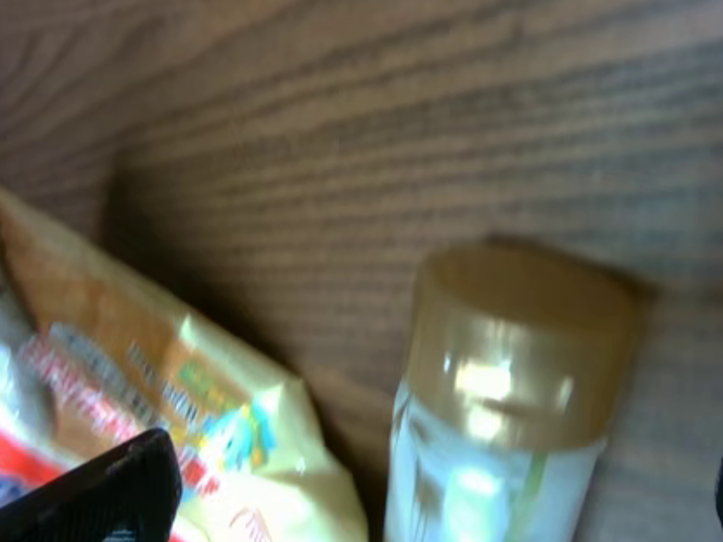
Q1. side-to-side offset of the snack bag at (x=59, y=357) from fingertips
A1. I'd say 4.0 inches left.

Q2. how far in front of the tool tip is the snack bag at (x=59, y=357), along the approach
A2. 1.9 inches forward.

